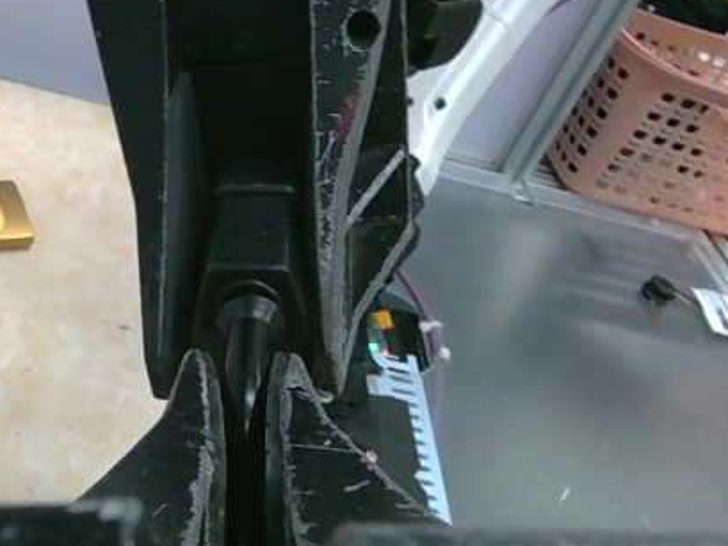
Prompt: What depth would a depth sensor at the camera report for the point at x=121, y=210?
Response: Around 600 mm

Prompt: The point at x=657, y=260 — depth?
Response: Around 864 mm

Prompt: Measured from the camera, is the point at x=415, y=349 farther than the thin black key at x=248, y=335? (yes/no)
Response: Yes

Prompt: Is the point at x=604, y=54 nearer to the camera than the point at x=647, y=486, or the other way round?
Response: The point at x=647, y=486

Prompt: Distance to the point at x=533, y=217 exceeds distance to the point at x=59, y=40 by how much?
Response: Around 115 mm

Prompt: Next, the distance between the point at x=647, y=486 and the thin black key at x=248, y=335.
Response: Around 520 mm

